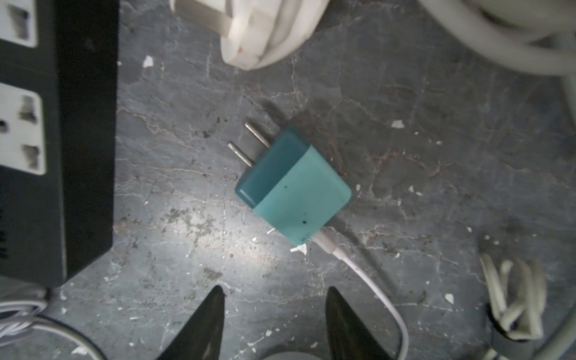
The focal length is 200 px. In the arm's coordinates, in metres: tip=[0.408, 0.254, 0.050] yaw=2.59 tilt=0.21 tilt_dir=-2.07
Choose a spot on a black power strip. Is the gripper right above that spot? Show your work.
Black power strip: at (84, 140)
Spot straight below the gripper: (279, 247)
Offset right in the image ≈ -0.097 m
Offset up in the image ≈ 0.065 m
Image right, in the arm's axes = (cos(yaw), sin(yaw)) = (cos(2.59), sin(2.59)) = (-0.852, 0.524)
Image up, in the arm's axes = (-sin(yaw), cos(yaw)) = (-0.524, -0.852)
Move = offset right × image right + offset up × image up = -0.097 × (-0.852, 0.524) + 0.065 × (-0.524, -0.852) = (0.049, -0.106) m
Target = tip + move = (0.408, 0.254) + (0.049, -0.106) = (0.457, 0.148) m
Distance to move = √(0.049² + (-0.106)²) = 0.117 m
Lined up (within 0.02 m)? 0.117 ≥ 0.02, so no
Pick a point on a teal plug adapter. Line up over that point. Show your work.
Teal plug adapter: at (298, 193)
Spot straight below the gripper: (279, 247)
Offset right in the image ≈ 0.008 m
Offset up in the image ≈ 0.044 m
Image right, in the arm's axes = (cos(yaw), sin(yaw)) = (cos(2.59), sin(2.59)) = (-0.852, 0.524)
Image up, in the arm's axes = (-sin(yaw), cos(yaw)) = (-0.524, -0.852)
Move = offset right × image right + offset up × image up = 0.008 × (-0.852, 0.524) + 0.044 × (-0.524, -0.852) = (-0.030, -0.033) m
Target = tip + move = (0.408, 0.254) + (-0.030, -0.033) = (0.378, 0.221) m
Distance to move = √((-0.030)² + (-0.033)²) = 0.045 m
Lined up before moving (within 0.02 m)? 0.045 ≥ 0.02, so no
